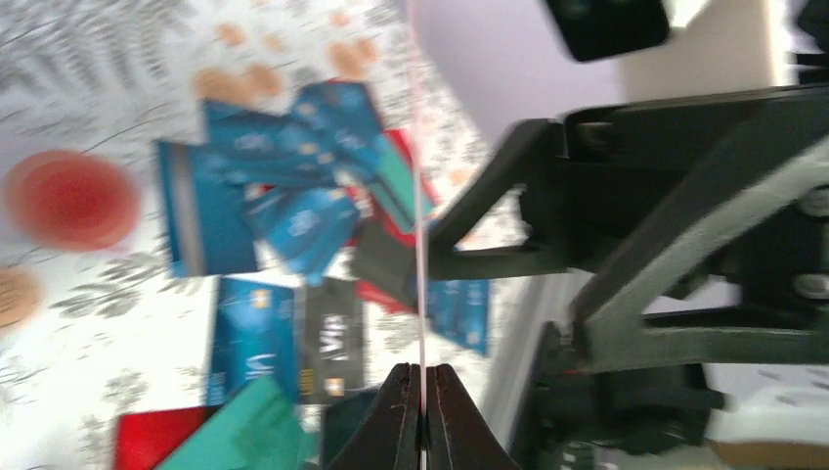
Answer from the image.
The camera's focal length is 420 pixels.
> How far off is the black VIP card near column 332, row 376 from the red card near column 153, row 431?
104 millimetres.
> I'm trying to figure out if the red card near column 153, row 431 or the black VIP card near column 332, row 376 is closer to the camera. Which?
The red card.
> Please estimate the real-world length of the black VIP card near column 332, row 376, taking its longest visible dimension.
82 millimetres.
